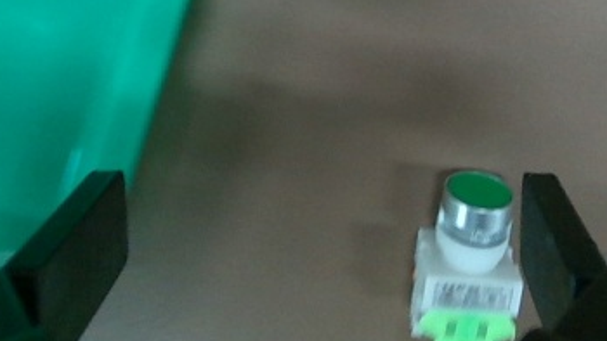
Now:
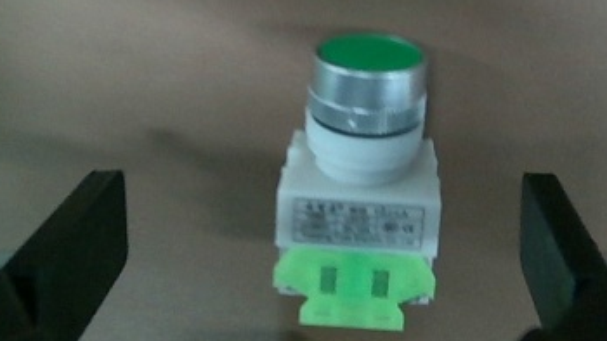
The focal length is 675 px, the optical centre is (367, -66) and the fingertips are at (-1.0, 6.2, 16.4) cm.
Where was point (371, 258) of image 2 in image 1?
[478, 316]
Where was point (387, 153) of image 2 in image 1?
[489, 256]
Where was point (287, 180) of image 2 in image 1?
[426, 267]
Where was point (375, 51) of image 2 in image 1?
[482, 188]
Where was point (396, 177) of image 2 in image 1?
[494, 269]
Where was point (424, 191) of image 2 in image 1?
[510, 277]
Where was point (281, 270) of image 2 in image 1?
[423, 323]
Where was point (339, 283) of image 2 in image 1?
[457, 329]
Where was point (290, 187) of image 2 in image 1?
[432, 275]
